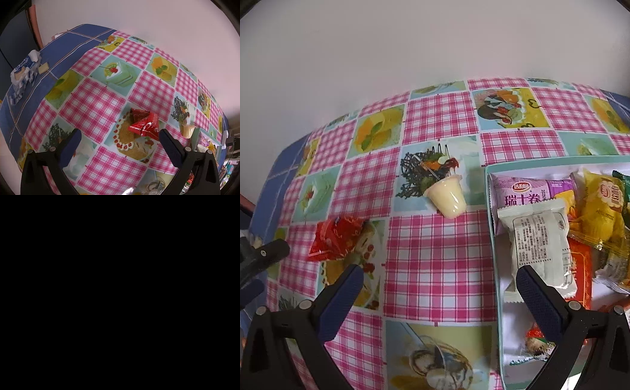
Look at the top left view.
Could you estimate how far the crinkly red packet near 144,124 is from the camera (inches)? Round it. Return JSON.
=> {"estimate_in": 6}
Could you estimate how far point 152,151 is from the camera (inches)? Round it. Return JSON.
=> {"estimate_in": 7}
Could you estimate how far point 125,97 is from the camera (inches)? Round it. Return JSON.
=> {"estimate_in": 9}
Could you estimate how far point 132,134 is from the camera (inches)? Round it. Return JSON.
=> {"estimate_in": 8}
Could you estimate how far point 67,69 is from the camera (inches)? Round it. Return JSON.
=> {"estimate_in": 9}
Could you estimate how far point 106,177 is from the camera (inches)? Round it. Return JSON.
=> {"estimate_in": 6}
